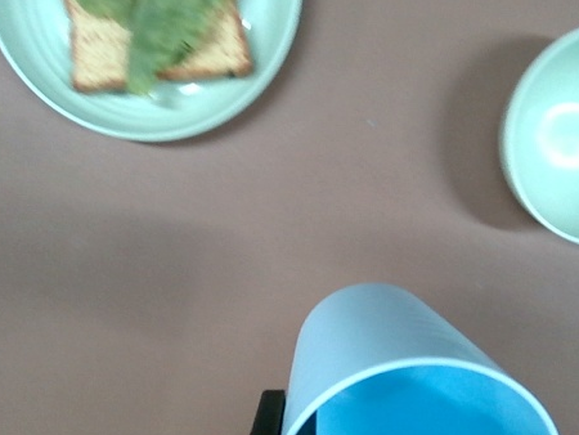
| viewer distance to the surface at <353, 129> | 35 centimetres |
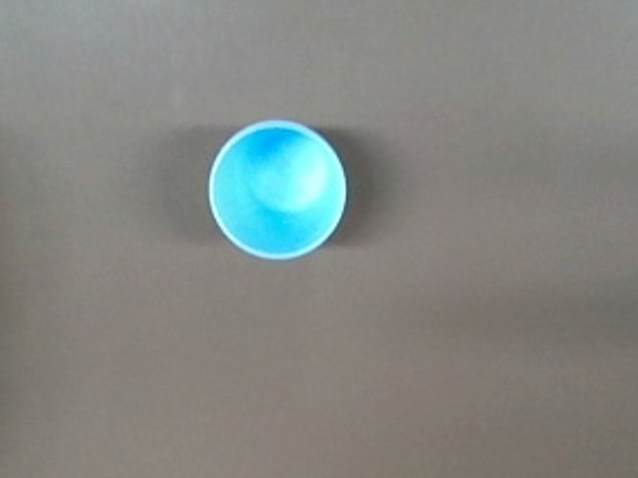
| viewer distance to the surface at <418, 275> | 58 centimetres |
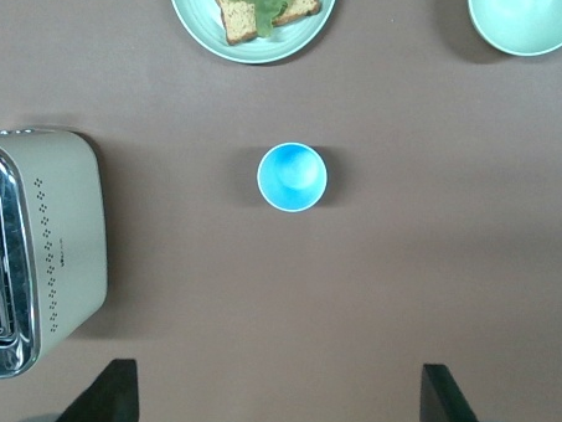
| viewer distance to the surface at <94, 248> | 62 centimetres |
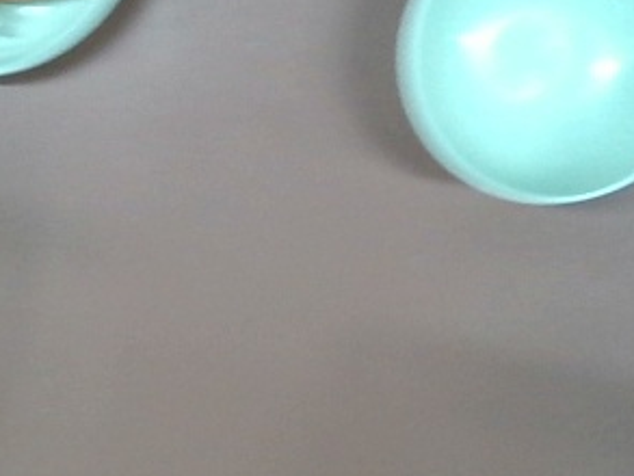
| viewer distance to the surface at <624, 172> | 40 centimetres |
